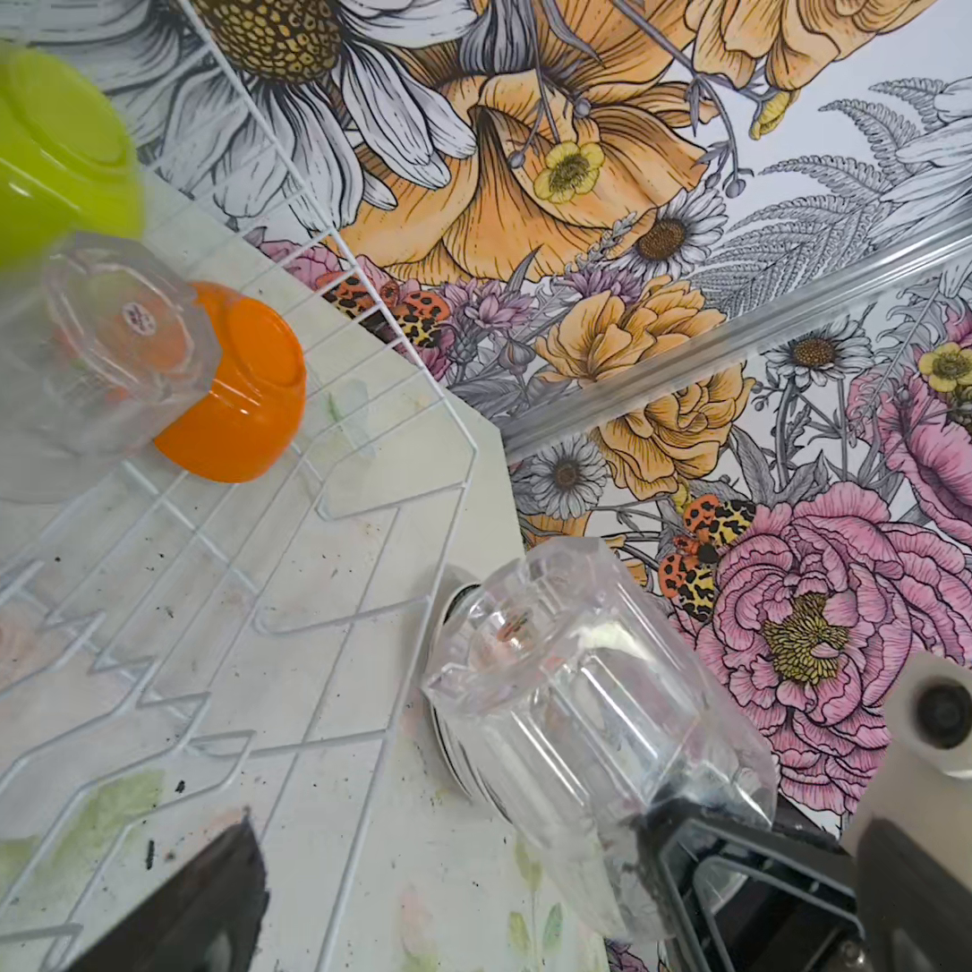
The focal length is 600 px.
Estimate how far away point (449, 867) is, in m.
0.47
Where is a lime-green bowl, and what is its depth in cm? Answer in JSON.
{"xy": [50, 181], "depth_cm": 26.9}
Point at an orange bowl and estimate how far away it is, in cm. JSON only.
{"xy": [229, 438], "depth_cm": 33.7}
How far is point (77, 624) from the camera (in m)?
0.29
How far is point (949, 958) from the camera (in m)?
0.08
